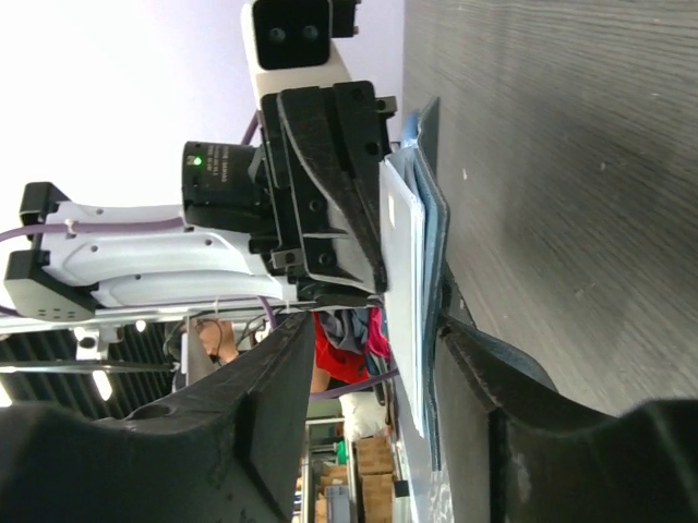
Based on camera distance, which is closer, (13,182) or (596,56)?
(596,56)

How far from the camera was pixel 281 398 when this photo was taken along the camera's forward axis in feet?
0.30

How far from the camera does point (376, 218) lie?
0.21 metres

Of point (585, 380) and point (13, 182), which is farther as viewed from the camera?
point (13, 182)

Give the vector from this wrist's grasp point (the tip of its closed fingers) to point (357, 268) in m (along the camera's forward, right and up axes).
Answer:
(0.070, -0.003, 0.017)

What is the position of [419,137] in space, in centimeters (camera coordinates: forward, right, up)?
(16.2, 2.5, 4.3)

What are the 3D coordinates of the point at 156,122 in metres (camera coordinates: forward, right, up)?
(0.719, -0.283, 0.206)

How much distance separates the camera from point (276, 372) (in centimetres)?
9.5

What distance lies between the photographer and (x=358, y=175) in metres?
0.23

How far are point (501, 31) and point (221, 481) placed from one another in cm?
29.8

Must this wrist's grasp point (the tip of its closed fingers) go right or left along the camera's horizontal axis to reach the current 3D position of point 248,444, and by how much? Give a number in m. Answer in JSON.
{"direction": "left", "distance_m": 0.023}

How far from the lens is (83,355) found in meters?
0.92

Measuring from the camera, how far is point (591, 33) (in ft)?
0.60

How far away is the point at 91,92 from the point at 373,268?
66.8cm

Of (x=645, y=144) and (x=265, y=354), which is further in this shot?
(x=645, y=144)

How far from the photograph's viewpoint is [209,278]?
0.47m

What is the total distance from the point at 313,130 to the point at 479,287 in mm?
187

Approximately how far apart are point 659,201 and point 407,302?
0.09m

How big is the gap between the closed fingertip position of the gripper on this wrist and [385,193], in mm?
50

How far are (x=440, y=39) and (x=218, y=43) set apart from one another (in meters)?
0.36

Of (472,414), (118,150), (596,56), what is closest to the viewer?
(472,414)

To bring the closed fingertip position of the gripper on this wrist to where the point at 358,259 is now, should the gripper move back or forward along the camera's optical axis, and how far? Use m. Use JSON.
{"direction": "forward", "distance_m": 0.063}

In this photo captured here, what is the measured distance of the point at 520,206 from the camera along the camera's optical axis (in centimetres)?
26.7

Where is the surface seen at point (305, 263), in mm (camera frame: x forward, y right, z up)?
(262, -23, -1)

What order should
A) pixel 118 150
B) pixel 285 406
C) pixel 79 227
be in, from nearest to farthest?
pixel 285 406
pixel 79 227
pixel 118 150

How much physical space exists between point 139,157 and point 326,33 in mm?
579

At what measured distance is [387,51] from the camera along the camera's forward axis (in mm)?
675
